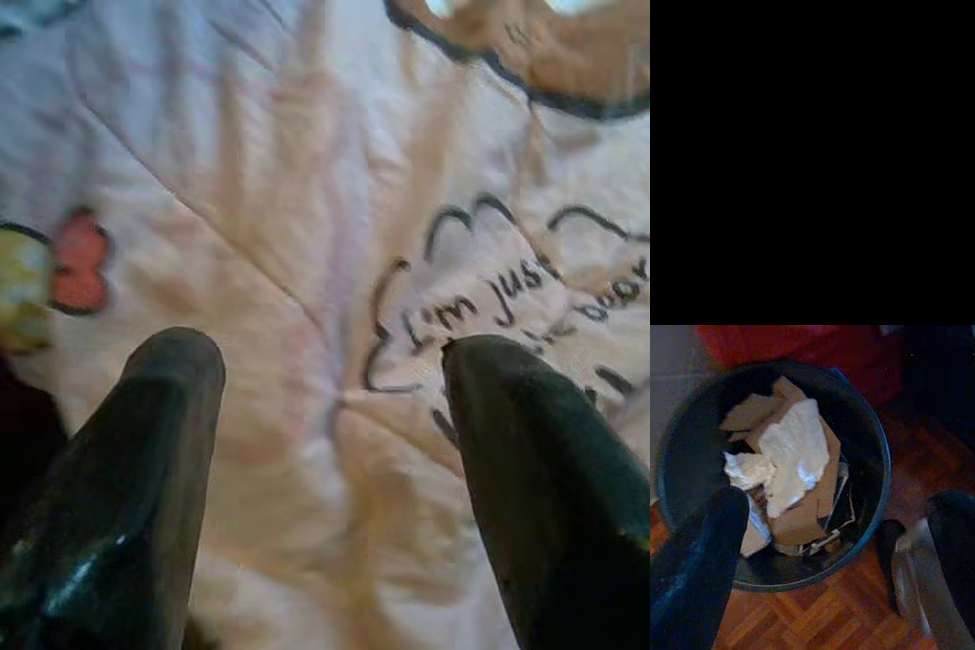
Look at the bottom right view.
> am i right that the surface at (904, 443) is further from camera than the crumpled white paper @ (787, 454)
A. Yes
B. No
A
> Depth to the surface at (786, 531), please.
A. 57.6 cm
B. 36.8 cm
B
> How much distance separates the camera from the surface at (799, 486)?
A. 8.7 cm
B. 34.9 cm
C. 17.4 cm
B
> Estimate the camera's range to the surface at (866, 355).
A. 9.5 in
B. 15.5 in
B
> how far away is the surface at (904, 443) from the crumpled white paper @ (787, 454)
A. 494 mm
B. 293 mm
B
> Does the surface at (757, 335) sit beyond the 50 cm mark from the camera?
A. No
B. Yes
A
